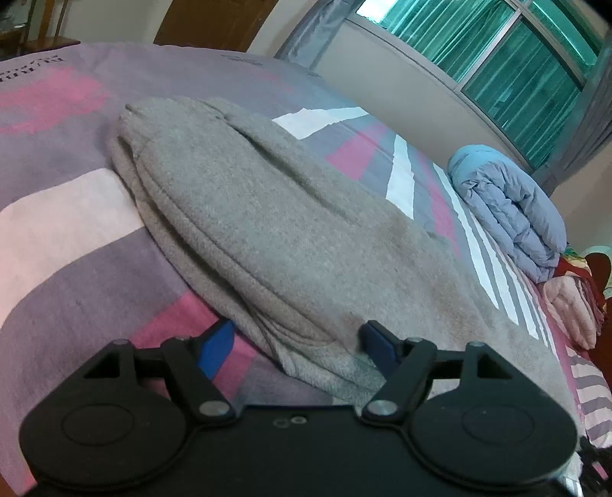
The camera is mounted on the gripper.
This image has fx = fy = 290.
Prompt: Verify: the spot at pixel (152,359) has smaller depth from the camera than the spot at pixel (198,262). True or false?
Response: true

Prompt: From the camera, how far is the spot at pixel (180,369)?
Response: about 0.08 meters

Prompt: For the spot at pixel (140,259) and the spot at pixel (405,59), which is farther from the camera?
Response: the spot at pixel (405,59)

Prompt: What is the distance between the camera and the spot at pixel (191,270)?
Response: about 0.13 meters

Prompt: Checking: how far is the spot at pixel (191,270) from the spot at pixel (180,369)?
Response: about 0.06 meters

